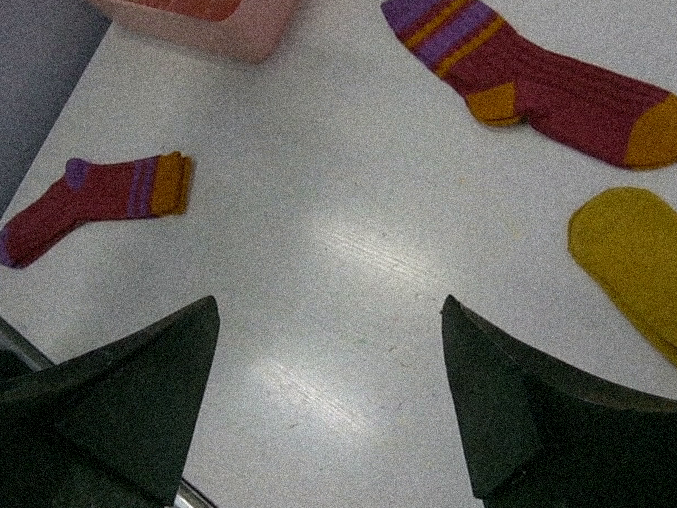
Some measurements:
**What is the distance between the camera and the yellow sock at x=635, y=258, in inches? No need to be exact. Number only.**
14

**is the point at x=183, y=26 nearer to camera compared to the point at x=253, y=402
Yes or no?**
No.

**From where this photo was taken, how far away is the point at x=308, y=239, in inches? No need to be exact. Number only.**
19

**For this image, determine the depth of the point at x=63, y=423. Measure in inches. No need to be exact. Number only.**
3

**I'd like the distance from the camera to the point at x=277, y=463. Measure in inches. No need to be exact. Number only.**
17

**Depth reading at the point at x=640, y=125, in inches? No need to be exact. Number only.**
15

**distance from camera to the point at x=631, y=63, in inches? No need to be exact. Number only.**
16

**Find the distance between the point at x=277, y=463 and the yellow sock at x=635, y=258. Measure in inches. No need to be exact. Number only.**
15

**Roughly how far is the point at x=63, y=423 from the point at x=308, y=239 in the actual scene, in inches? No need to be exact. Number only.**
16

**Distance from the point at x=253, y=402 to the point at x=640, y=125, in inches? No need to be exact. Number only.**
17

